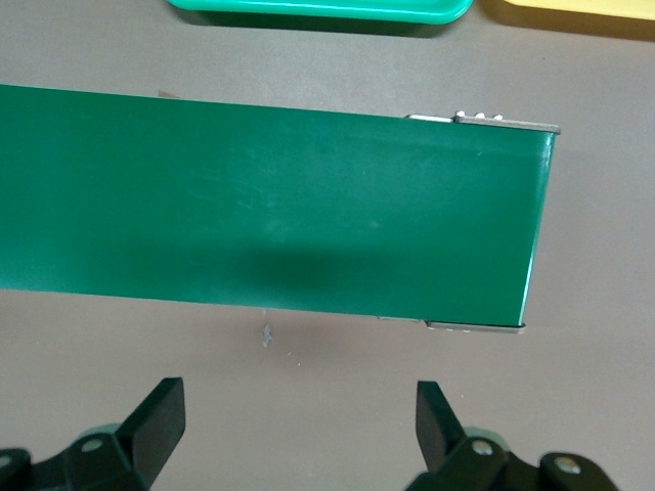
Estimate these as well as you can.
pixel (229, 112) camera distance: 276 millimetres
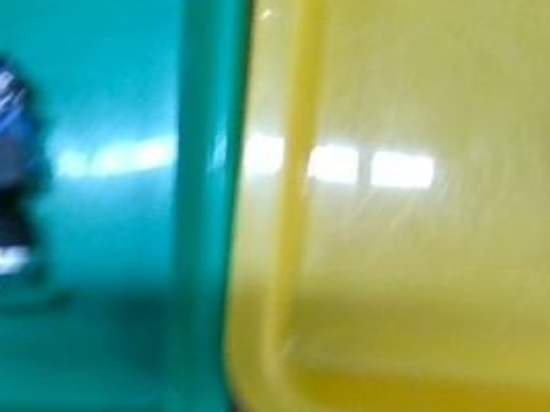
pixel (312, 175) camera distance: 280 millimetres
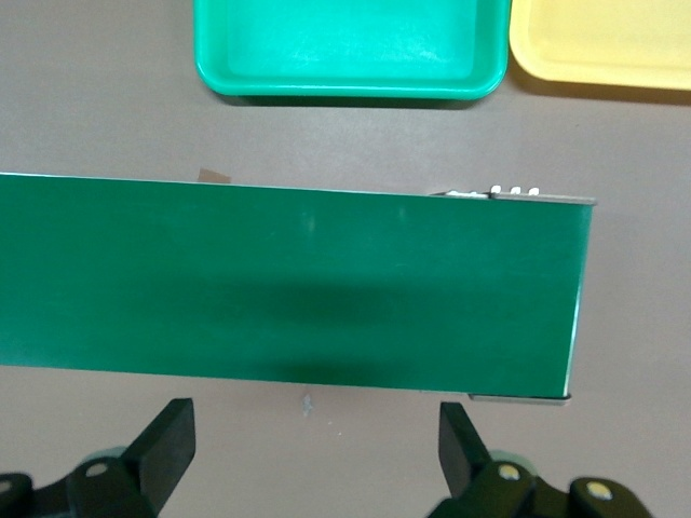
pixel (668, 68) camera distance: 351 millimetres
